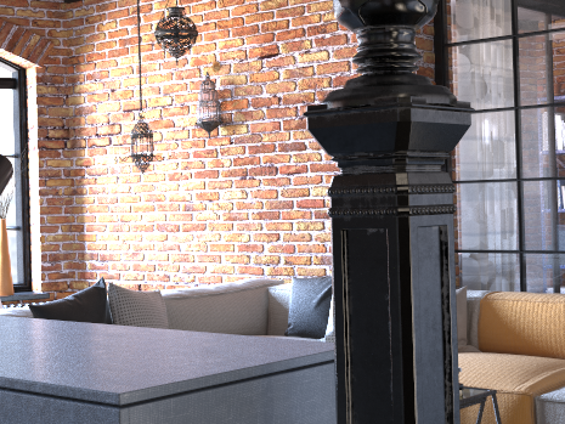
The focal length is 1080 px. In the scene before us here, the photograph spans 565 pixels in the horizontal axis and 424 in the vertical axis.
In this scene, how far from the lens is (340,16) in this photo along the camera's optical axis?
5.53 ft

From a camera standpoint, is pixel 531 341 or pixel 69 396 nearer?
pixel 69 396

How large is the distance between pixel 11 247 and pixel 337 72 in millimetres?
39663

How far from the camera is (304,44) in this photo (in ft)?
20.5

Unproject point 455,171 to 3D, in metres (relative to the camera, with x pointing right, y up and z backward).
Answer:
(0.94, 0.22, -5.87)

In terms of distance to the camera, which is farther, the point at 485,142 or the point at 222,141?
the point at 222,141

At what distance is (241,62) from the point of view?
260 inches

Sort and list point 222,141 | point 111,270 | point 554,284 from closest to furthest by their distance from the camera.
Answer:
point 554,284 → point 222,141 → point 111,270

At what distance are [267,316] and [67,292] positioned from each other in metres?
2.19

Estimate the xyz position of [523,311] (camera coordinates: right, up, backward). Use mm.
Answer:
(1112, -460, -5005)

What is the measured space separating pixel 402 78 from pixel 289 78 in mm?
4735

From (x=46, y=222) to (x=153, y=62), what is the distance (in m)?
1.43

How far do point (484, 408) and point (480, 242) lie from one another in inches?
66.0

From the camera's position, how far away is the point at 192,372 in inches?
70.7

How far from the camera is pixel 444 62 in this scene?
19.3ft

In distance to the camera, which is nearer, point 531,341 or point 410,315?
point 410,315

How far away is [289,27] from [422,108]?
15.8 feet

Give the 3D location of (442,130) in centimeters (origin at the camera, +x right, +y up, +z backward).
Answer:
(25, 13, -166)

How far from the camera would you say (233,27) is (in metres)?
6.63

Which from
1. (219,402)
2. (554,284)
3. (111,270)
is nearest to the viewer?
(219,402)

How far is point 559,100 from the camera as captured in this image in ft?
17.9

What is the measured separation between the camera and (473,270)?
5812 millimetres

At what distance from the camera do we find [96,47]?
7.47 m
